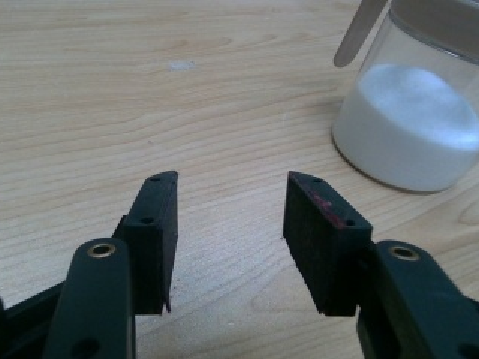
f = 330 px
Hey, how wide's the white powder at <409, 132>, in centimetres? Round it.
Somewhere near 7 cm.

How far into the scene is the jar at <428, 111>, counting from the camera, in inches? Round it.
It's roughly 6 in from the lens.

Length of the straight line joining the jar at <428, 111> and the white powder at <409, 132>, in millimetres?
roughly 13 mm

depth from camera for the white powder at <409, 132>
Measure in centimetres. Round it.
Close to 16 cm.

